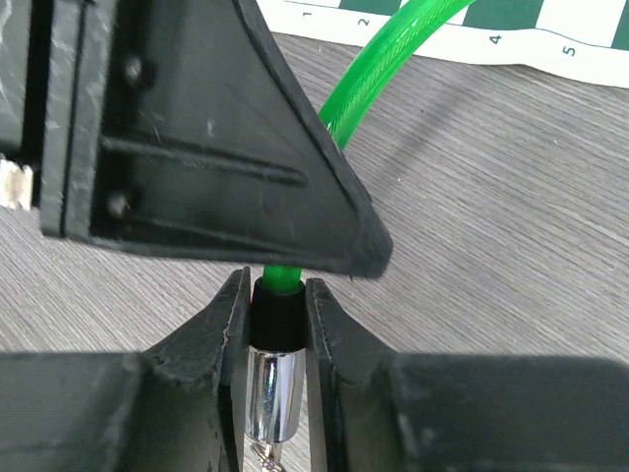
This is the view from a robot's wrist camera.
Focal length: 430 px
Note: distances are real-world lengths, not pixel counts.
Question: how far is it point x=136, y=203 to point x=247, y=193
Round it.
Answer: 1 inch

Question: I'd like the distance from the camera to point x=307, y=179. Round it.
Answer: 5 inches

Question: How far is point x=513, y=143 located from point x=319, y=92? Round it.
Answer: 4 inches

